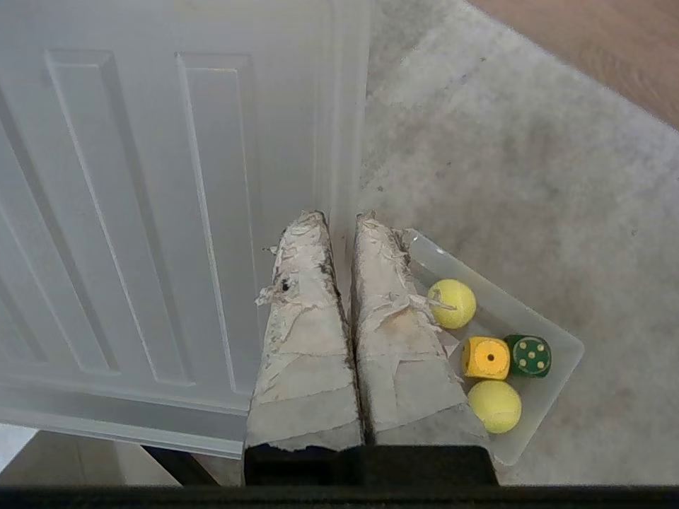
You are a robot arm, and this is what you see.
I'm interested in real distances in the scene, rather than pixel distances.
The vector from the spot at pixel <372, 135> to the spot at pixel <444, 242> has a length of 20.9 centimeters.
The straight-line distance between the spot at pixel <634, 398> and the spot at pixel <657, 230> is 24.7 centimeters.
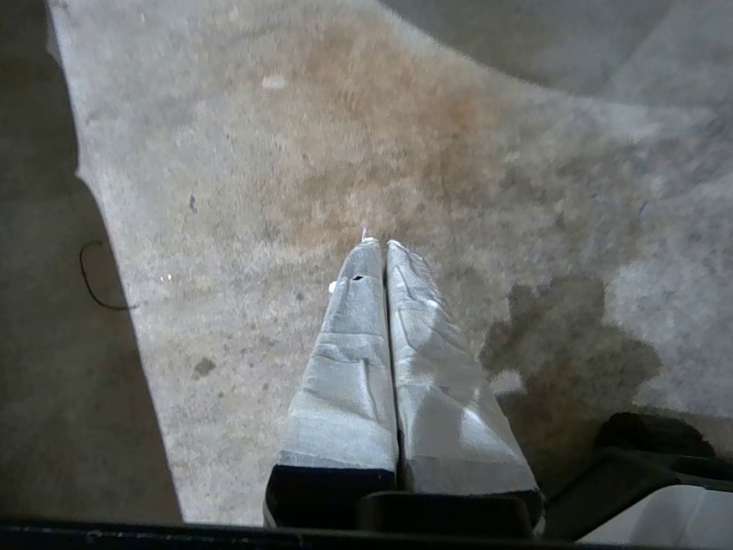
The vector from the brownish stain @ <380, 131> to the spot at pixel <424, 244> has a length of 14.3 centimeters.
The straight-line distance between the spot at pixel <150, 463> and the spot at pixel <305, 337> is 23.6 centimeters.
